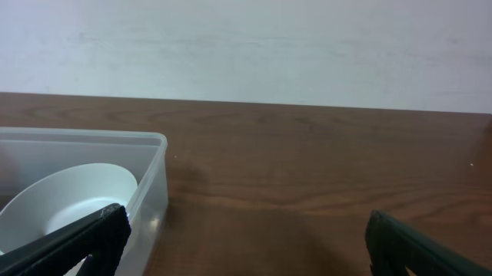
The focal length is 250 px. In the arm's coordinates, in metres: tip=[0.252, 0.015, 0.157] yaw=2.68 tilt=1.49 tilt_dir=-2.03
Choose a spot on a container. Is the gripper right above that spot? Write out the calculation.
Container: pixel (40, 150)
Going straight down, the gripper lands: below the image
Gap right in the image ≈ -0.250 m
Gap up in the image ≈ 0.186 m
Image right, in the arm's axes = (cos(yaw), sin(yaw)) = (cos(2.68), sin(2.68)) = (-0.895, 0.445)
Image up, in the arm's axes = (-sin(yaw), cos(yaw)) = (-0.445, -0.895)
Move = gap right × image right + gap up × image up = -0.250 × (-0.895, 0.445) + 0.186 × (-0.445, -0.895) = (0.141, -0.278) m
Goal = tip + move = (0.252, 0.015) + (0.141, -0.278) = (0.393, -0.263) m
Length of the move = √(0.141² + (-0.278)²) = 0.312 m
Lined up (within 0.02 m)? 0.312 ≥ 0.02, so no
